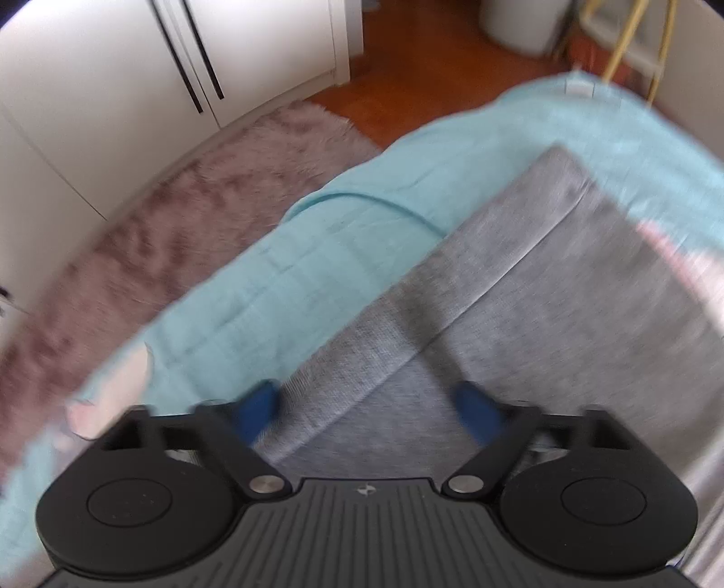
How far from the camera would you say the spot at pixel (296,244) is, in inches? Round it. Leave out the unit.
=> 7
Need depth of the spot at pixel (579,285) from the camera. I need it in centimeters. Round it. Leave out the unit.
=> 14
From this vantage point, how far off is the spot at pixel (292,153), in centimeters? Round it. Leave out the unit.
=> 80
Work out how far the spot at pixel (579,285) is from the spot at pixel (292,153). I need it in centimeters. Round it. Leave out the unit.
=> 81
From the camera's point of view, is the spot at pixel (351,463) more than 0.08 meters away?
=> yes
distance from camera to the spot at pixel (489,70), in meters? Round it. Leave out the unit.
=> 0.95
